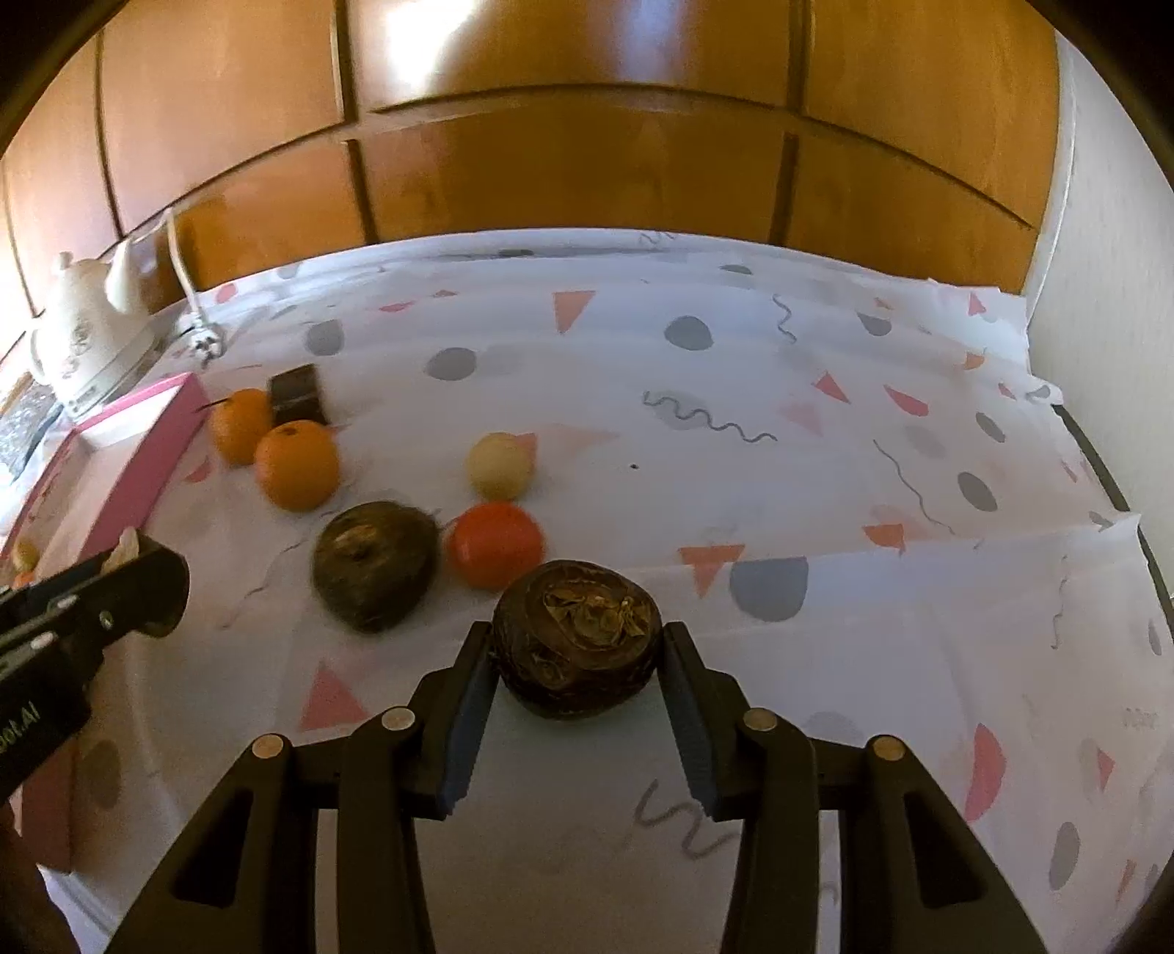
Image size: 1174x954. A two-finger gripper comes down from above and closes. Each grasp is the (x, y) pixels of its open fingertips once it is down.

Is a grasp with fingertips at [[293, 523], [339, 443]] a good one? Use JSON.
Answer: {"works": true}

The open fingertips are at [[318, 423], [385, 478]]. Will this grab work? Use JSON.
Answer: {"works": false, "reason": "slips"}

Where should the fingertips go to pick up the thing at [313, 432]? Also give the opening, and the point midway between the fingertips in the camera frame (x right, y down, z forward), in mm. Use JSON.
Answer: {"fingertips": [[252, 517], [362, 444]], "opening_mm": 60, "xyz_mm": [-118, -14, 170]}

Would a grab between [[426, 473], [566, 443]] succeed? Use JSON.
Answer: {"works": true}

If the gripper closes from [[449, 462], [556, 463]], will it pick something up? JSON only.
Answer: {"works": true}

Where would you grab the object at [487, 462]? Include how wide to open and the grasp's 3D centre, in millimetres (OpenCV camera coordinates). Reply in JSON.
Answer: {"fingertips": [[418, 479], [586, 462]], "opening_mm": 69, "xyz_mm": [-31, -17, 178]}

